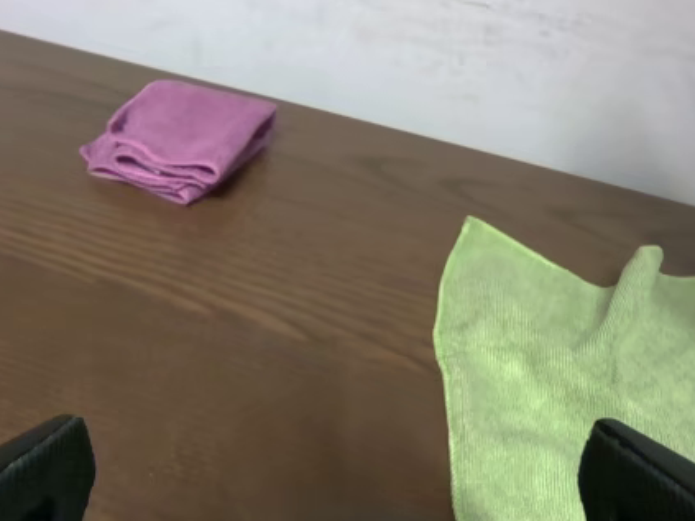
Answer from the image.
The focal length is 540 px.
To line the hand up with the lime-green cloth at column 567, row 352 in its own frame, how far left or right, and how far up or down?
16.3 centimeters to the right, 14.9 centimeters down

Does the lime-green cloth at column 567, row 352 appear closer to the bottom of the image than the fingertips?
no

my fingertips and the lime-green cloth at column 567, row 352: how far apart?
32.0 centimeters

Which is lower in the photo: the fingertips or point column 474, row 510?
point column 474, row 510

